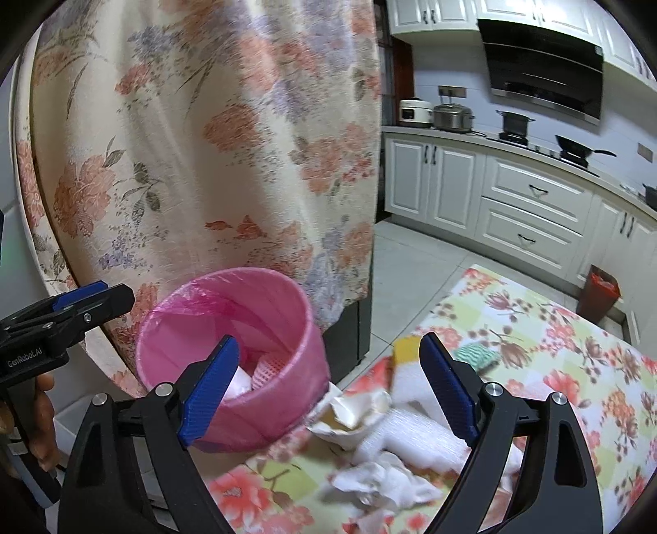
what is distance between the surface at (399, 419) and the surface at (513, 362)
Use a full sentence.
A string stretched from the surface at (399, 419) to the surface at (513, 362) would measure 203 mm.
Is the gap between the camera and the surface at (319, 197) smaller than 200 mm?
No.
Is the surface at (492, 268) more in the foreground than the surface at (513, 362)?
No.
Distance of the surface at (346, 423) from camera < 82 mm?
No.
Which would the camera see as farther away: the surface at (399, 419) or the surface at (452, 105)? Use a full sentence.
Of the pair the surface at (399, 419) and the surface at (452, 105), the one farther out is the surface at (452, 105).
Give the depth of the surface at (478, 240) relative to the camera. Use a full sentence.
From the lens, the surface at (478, 240) is about 1496 mm away.
